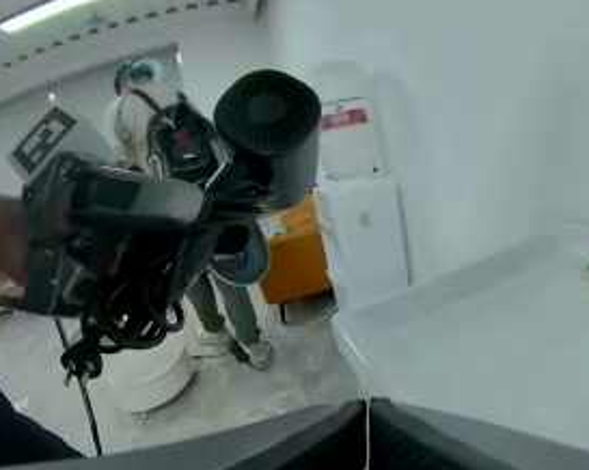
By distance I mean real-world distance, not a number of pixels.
As the crow flies, the point at (579, 197) to the point at (402, 302) is 408 mm.
The distance from the camera to the point at (402, 302) is 457 mm.
Measured from the camera, the point at (303, 52) is 2062 mm away.
The nearer to the camera, of the point at (156, 54) and the point at (462, 67), is the point at (462, 67).
